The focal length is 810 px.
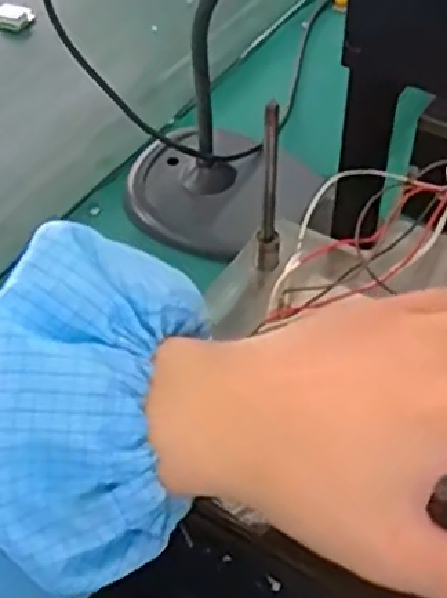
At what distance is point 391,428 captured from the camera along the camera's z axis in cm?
23.7

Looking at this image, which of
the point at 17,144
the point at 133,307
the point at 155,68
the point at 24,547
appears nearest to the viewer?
the point at 24,547

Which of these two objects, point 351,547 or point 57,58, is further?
point 57,58

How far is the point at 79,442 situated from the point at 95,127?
0.443 metres

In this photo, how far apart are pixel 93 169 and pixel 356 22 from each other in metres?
0.325

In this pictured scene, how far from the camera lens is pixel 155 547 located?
0.264 metres

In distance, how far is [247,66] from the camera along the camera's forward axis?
699mm

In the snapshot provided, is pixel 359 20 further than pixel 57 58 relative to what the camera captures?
No

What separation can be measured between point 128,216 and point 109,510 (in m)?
0.364

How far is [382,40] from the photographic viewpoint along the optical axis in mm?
306

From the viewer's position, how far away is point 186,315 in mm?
284

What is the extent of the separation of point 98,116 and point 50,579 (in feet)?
1.557

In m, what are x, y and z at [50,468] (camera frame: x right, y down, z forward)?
(-0.050, 0.049, 0.238)

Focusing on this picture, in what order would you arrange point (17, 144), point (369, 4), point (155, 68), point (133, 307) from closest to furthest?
point (133, 307) → point (369, 4) → point (17, 144) → point (155, 68)

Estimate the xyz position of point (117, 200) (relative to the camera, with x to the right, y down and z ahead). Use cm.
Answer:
(-7.7, -7.2, 58.8)

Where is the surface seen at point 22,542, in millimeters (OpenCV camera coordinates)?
(-57, 68, 235)

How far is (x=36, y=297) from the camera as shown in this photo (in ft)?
0.819

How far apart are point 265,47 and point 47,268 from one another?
0.516 meters

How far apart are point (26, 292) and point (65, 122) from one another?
0.434 metres

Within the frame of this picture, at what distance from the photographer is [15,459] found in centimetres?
23.6

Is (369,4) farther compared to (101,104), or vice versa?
(101,104)

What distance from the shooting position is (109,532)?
0.807 ft

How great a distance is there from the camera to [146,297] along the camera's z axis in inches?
10.52
